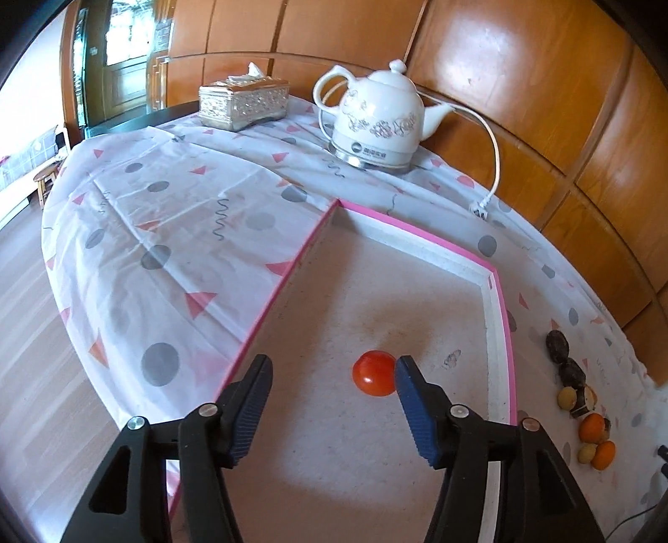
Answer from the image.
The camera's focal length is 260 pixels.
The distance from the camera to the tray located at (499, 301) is 20.6 cm.
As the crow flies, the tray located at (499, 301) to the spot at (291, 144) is 36.9 cm.
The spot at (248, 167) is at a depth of 30.7 cm.
